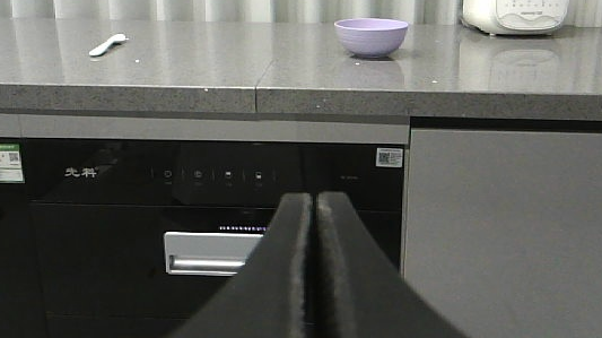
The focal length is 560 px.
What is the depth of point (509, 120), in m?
0.820
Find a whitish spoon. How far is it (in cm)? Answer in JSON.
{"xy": [119, 37], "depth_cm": 113.8}
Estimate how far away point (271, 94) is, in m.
0.817
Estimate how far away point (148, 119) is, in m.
0.850
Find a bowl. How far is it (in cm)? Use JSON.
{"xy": [367, 37], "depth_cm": 97.1}
